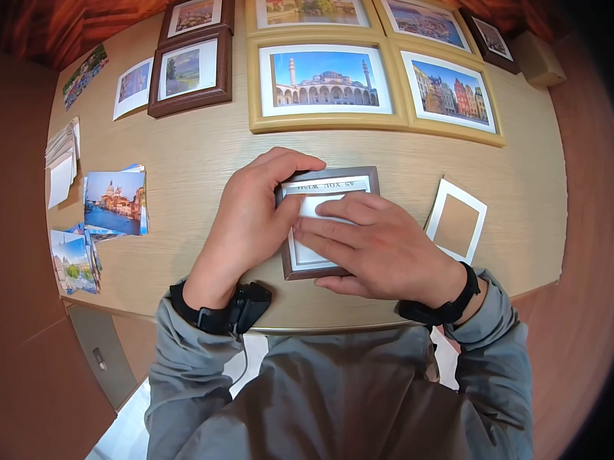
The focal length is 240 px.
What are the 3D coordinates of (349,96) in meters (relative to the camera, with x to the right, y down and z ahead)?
(0.059, -0.169, 0.263)

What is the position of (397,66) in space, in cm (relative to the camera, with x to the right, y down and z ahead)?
(13.0, -21.6, 24.4)

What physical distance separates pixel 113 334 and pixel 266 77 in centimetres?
76.9

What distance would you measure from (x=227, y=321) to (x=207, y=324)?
3.1 cm

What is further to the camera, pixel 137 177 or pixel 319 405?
pixel 137 177

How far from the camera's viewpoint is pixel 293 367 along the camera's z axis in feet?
0.93

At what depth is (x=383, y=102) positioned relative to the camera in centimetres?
26.5

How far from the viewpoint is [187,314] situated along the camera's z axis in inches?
8.55

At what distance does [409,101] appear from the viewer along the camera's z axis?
0.25 metres

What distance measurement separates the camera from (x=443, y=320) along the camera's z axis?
23.6 centimetres

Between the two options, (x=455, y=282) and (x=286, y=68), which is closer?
(x=455, y=282)

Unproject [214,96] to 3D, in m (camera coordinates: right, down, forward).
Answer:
(-0.108, -0.167, 0.241)

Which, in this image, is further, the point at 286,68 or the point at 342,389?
the point at 286,68

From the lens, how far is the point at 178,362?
226 mm

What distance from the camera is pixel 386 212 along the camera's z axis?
22.8 centimetres

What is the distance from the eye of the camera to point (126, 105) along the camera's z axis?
24.6 centimetres

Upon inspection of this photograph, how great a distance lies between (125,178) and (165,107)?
123 millimetres

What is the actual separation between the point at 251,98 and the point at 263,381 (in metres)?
0.38

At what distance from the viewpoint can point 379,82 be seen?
0.856ft

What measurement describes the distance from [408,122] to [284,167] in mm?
174

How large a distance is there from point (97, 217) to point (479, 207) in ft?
1.97
